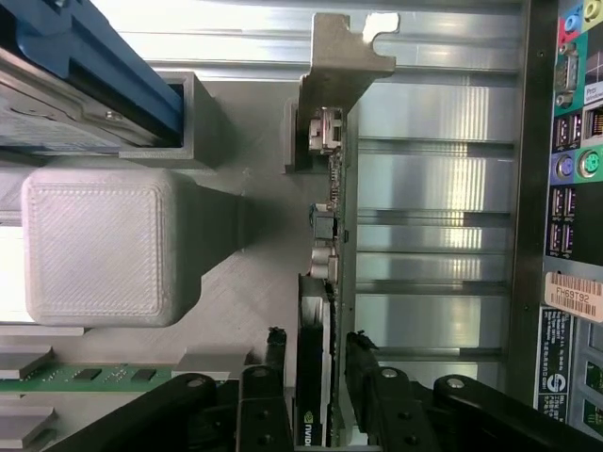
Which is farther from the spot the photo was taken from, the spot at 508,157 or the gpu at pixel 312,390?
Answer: spot at 508,157
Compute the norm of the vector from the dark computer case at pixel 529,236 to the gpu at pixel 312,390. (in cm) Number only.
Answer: 14.3
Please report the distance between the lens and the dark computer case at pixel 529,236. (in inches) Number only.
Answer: 7.7
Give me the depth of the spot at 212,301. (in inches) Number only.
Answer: 8.2
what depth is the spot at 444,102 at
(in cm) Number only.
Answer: 20.7
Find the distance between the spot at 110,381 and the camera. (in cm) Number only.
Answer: 18.8
